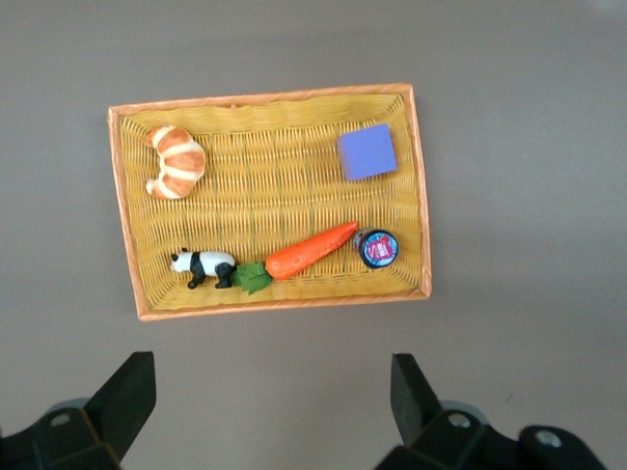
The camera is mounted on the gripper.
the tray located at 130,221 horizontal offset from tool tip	21 cm left
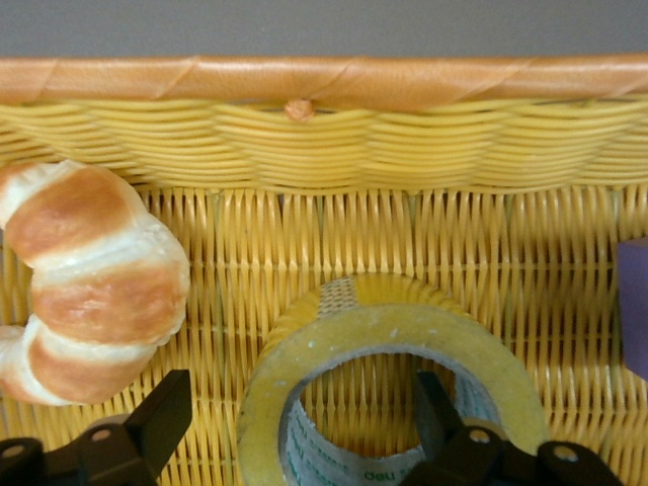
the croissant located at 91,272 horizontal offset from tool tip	7 cm left
